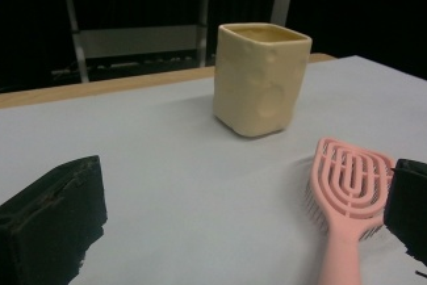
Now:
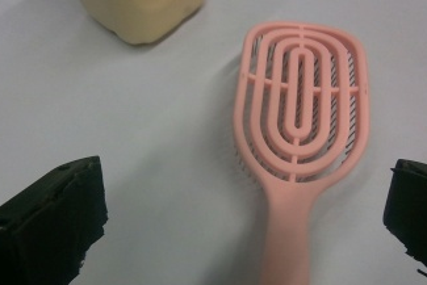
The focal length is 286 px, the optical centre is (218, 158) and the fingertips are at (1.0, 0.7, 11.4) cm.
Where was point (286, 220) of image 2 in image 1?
[343, 235]
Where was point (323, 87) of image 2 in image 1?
[369, 173]
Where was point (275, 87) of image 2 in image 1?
[337, 166]
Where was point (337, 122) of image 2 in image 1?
[378, 193]
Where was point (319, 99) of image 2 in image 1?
[366, 178]
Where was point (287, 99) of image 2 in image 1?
[345, 173]
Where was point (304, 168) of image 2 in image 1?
[355, 210]
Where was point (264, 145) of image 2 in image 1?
[330, 192]
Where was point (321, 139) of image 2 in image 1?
[367, 198]
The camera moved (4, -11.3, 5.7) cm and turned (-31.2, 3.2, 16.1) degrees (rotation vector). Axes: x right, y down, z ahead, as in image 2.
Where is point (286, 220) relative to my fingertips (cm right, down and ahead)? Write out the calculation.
Same point in image 1: (343, 235)
Lens distortion: small
With the camera's turn undone = (343, 235) rotated by (31.2, -3.2, -16.1) degrees = (323, 41)
Disparity in y = 41 − 220 = -179 px
Pixels from centre = 41 − 158 = -117 px
Depth = (focal length × move down − pixels from centre × move ahead) / disparity = (286 × (-11.3) − (-117) × 5.7) / (-179) = (-3231.8 − (-666.9)) / (-179) = -2564.9 / (-179) = 14.3 cm
Right of the camera = (x − centre x) × depth / focal length = (286 − 218) × 14.3 / 286 = 3.4 cm
Down from the camera = (y − centre y) × depth / focal length = (220 − 158) × 14.3 / 286 = 3.1 cm
Offset = (right, down, depth) − fingertips = (3.4, 3.1, 14.3) − (1.0, 0.7, 11.4) = (2.4, 2.4, 2.9) cm
Between the fingers? no
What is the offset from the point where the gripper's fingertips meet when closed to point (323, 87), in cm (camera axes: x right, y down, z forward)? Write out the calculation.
Same point in image 1: (369, 173)
Lens distortion: small
With the camera's turn undone = (369, 173) rotated by (31.2, -3.2, -16.1) degrees = (347, -42)
Disparity in y = -42 − 87 = -129 px
Pixels from centre = -42 − 158 = -200 px
Depth = (focal length × move down − pixels from centre × move ahead) / disparity = (286 × (-11.3) − (-200) × 5.7) / (-129) = (-3231.8 − (-1140)) / (-129) = -2091.8 / (-129) = 16.2 cm
Right of the camera = (x − centre x) × depth / focal length = (323 − 218) × 16.2 / 286 = 5.9 cm
Down from the camera = (y − centre y) × depth / focal length = (87 − 158) × 16.2 / 286 = -4.0 cm
Offset = (right, down, depth) − fingertips = (5.9, -4.0, 16.2) − (1.0, 0.7, 11.4) = (4.9, -4.7, 4.8) cm
Between the fingers? no
